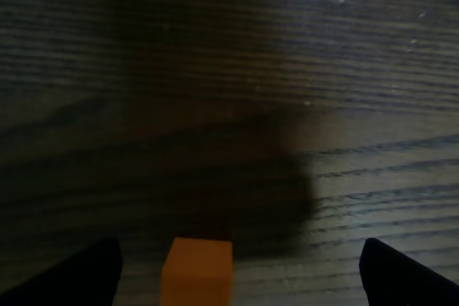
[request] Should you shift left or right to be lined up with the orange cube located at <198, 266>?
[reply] left
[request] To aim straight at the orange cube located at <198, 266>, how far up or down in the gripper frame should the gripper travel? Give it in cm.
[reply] down: 1.0 cm
